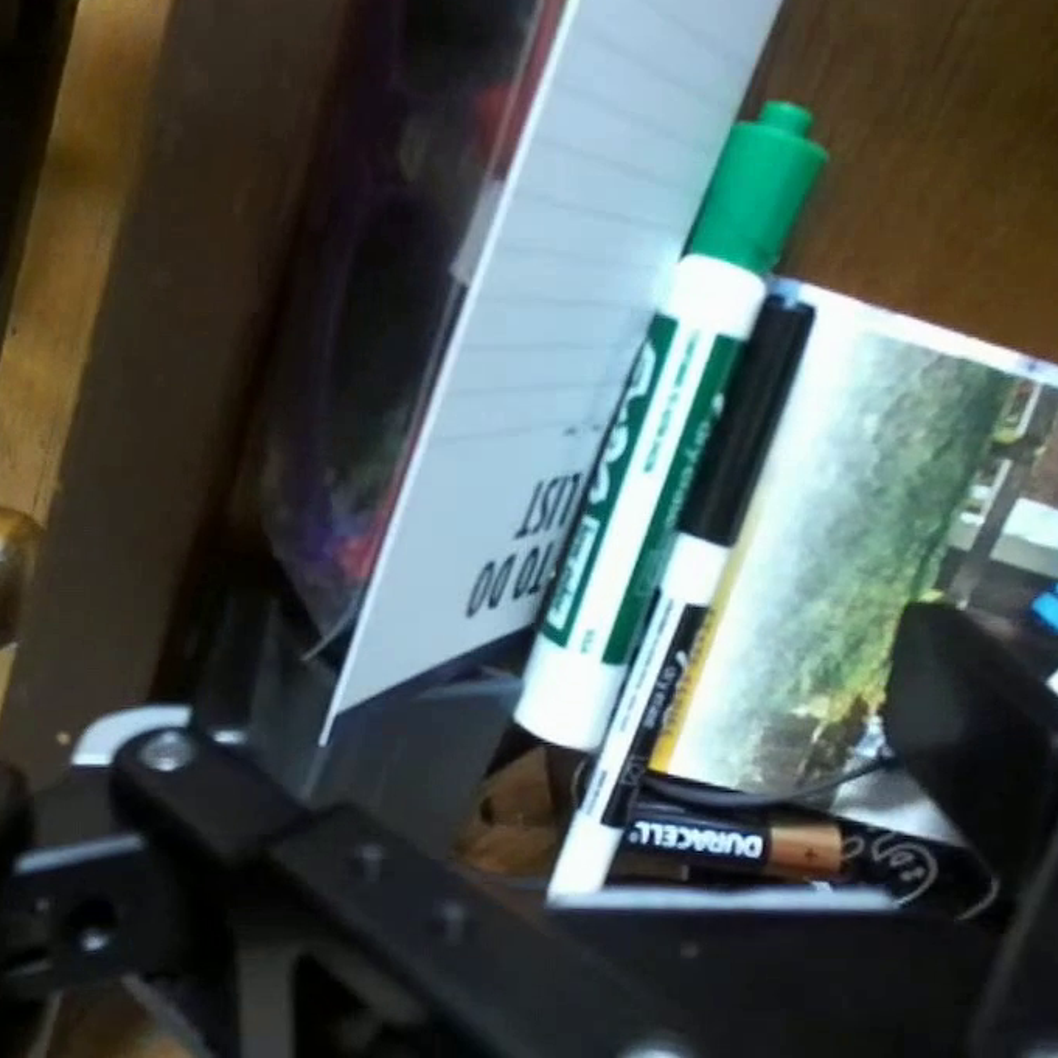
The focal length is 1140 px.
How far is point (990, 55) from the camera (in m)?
0.202
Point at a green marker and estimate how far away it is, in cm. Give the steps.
Position in the image: (768, 167)
Endpoints: (545, 738), (789, 105)
Size in the image = sqrt((789 - 545)^2 + (738 - 105)^2) = 678 px
Real size: about 12.1 cm
Distance = focal length * real size / size in the image = 1140 * 12.1 / 678 = 20.3 cm
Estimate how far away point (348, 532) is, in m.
0.185
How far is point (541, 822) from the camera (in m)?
0.242
